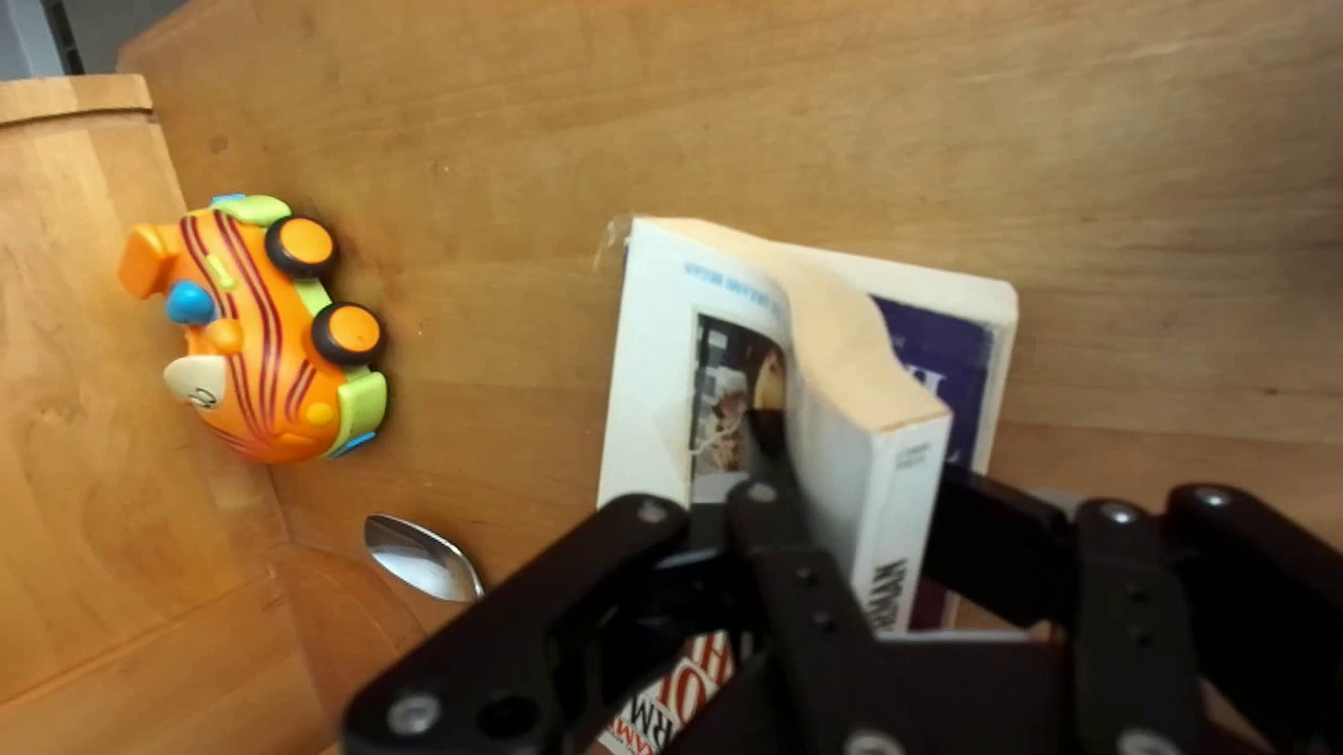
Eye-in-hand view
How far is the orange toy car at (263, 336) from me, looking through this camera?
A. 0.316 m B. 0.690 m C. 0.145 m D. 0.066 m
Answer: A
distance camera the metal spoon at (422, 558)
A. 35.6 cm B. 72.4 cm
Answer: A
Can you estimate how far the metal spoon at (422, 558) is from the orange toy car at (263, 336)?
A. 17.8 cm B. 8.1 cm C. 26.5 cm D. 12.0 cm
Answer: D
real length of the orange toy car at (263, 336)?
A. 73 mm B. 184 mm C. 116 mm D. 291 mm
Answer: C
